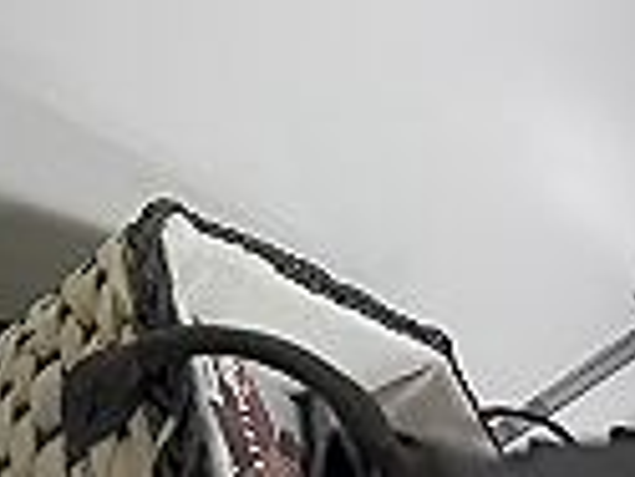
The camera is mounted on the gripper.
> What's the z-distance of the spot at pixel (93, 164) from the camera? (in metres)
0.314 m.
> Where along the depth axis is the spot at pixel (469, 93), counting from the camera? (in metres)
0.429 m.
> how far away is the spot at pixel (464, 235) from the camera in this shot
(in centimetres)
57.7 cm.
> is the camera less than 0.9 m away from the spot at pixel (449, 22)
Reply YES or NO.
YES.
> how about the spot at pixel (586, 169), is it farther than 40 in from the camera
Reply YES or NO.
NO.
